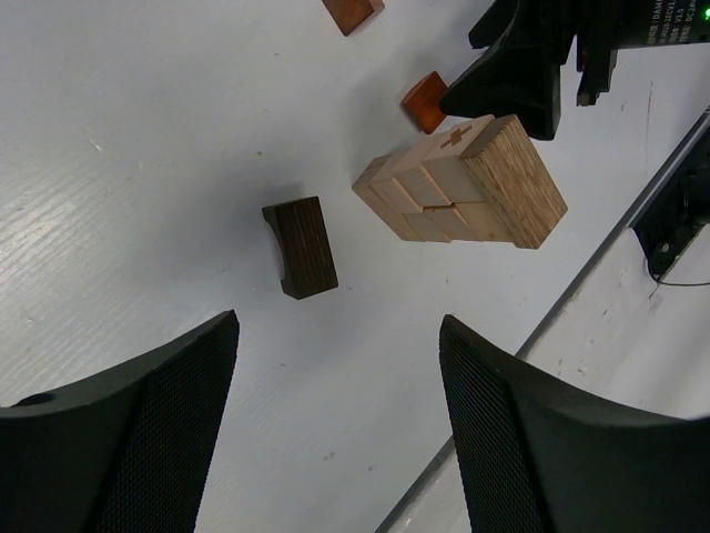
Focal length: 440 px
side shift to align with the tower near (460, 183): right by 5.9cm
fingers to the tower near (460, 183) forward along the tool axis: 9.2cm
